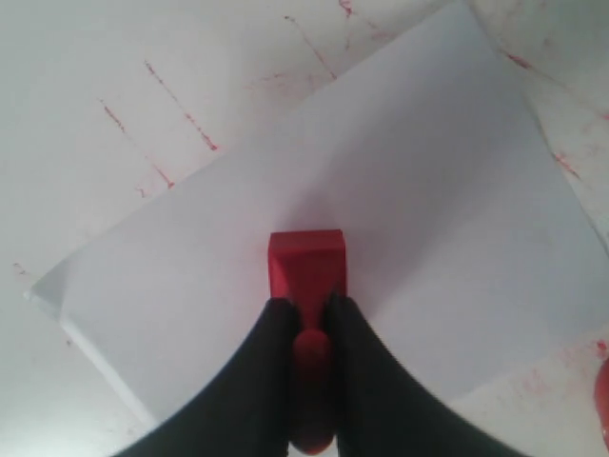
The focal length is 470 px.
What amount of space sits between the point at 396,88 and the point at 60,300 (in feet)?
0.515

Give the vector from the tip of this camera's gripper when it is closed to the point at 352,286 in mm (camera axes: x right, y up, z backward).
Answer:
(16, 4, -44)

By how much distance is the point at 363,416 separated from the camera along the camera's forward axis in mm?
69

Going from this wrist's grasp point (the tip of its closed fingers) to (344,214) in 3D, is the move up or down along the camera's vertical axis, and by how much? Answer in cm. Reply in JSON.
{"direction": "up", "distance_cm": 2.9}

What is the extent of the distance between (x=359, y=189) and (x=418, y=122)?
0.093 ft

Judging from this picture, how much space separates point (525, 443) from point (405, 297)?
0.068 meters

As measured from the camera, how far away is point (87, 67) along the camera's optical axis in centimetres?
16.4

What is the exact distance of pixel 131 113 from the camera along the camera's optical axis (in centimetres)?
16.5

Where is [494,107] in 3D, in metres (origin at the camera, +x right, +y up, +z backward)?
(0.057, 0.030, -0.141)

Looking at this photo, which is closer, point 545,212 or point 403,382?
point 403,382

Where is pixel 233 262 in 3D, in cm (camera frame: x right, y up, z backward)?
(-2.5, -2.0, -17.1)

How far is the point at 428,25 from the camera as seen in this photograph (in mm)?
138

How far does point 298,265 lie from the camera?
0.113 meters

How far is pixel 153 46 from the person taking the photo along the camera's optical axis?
157mm

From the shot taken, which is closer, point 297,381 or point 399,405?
point 399,405

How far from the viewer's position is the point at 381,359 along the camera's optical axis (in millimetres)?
86

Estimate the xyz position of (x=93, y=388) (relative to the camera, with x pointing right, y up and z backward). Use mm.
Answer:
(-90, -78, -203)

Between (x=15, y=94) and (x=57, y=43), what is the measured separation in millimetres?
27

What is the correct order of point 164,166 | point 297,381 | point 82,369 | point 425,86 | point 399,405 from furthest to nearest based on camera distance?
point 82,369
point 164,166
point 425,86
point 297,381
point 399,405

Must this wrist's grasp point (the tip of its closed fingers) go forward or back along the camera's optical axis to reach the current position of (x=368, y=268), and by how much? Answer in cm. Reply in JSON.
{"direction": "forward", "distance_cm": 4.2}

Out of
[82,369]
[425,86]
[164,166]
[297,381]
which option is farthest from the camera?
[82,369]

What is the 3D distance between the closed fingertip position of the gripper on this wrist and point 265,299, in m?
0.055

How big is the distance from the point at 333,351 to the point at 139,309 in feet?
0.368

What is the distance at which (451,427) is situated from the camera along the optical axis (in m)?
0.065

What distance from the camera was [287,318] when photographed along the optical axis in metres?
0.103

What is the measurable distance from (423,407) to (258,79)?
0.112m
